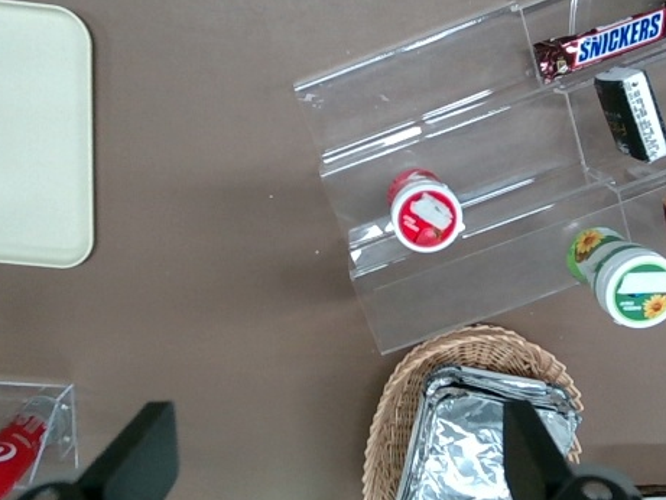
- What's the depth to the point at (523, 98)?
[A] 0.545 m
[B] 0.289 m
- [A] 0.545 m
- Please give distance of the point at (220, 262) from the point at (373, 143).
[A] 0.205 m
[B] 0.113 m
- [A] 0.205 m
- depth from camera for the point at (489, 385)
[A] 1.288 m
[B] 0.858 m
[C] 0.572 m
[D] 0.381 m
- [C] 0.572 m
